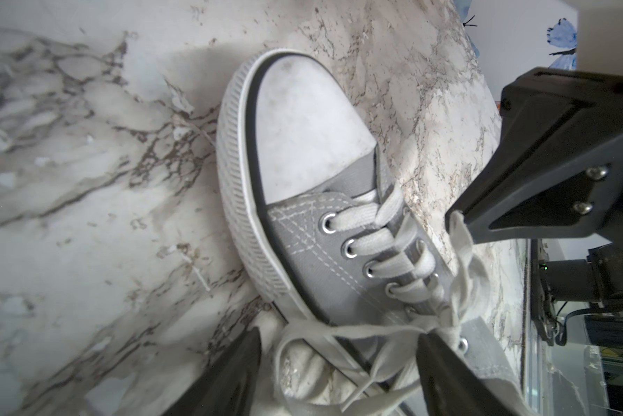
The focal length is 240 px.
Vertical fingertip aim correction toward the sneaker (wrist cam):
Up
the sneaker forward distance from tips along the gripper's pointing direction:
20 mm
